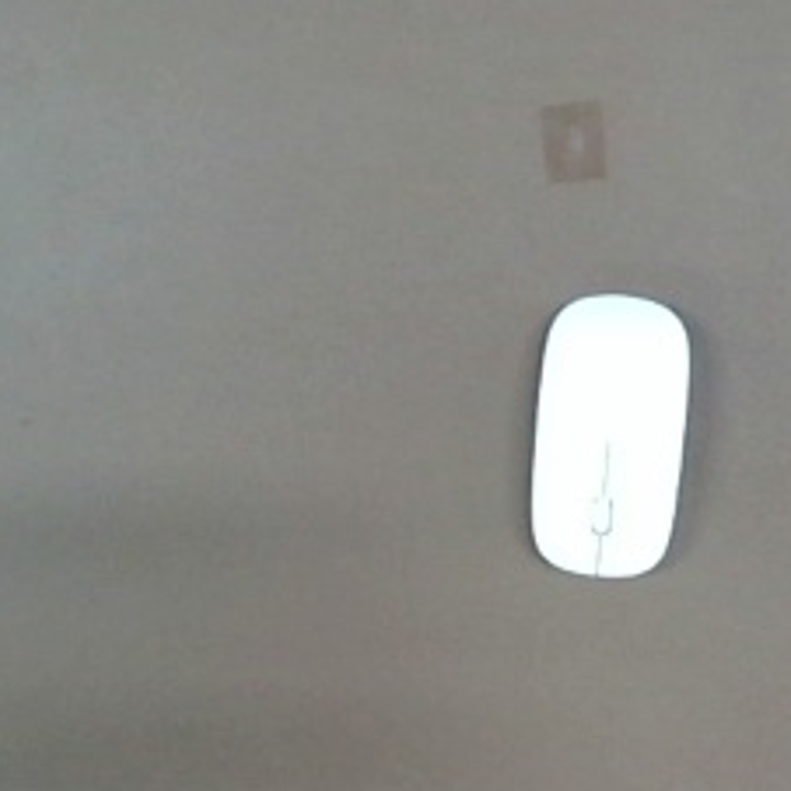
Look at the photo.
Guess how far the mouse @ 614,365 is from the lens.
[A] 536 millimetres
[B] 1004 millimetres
A
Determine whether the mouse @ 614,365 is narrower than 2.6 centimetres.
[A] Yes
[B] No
B
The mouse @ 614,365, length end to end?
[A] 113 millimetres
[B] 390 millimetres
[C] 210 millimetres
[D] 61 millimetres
A
